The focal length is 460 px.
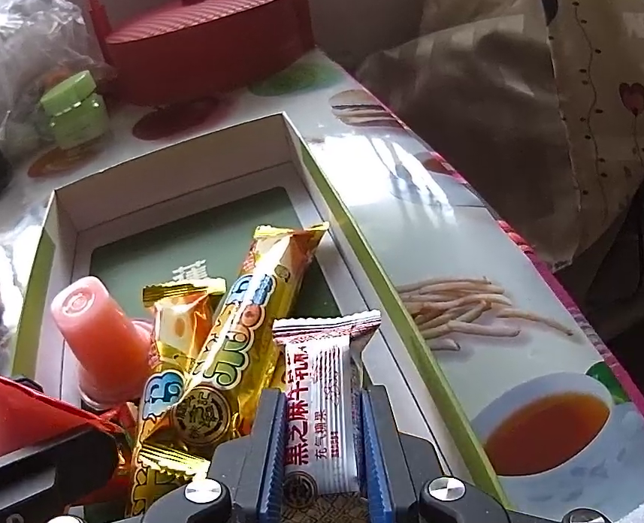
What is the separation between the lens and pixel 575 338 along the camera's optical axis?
16.3cm

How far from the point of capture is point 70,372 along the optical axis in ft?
0.606

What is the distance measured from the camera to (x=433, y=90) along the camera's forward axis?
1.804 feet

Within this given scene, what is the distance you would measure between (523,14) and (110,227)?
1.740 feet

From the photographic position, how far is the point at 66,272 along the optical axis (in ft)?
0.744

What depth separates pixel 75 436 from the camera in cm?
9.9

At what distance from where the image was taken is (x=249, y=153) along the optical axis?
10.56 inches

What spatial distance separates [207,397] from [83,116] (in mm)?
331

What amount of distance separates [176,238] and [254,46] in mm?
246

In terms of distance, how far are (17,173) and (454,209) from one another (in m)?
0.398

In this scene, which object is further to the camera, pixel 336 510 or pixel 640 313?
pixel 640 313

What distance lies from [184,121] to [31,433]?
0.324m

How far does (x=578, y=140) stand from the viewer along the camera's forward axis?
1.511 feet

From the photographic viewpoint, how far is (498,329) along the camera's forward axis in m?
0.172

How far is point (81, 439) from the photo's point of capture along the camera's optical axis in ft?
0.327

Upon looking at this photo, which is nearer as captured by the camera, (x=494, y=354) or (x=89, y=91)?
(x=494, y=354)

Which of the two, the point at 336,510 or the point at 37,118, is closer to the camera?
the point at 336,510

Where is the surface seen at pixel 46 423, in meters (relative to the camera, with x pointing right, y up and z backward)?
(-0.071, -0.041, -0.099)

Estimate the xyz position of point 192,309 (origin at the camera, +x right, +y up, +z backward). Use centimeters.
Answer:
(-4.8, -1.8, -16.8)

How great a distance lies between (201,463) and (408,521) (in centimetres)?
7.0

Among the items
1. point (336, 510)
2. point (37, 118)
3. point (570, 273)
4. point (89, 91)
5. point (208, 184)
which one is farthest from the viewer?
point (570, 273)

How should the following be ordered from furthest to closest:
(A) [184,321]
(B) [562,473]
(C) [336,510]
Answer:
(A) [184,321] → (B) [562,473] → (C) [336,510]

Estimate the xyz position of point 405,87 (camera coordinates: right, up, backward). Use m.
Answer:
(0.112, 0.235, -0.586)
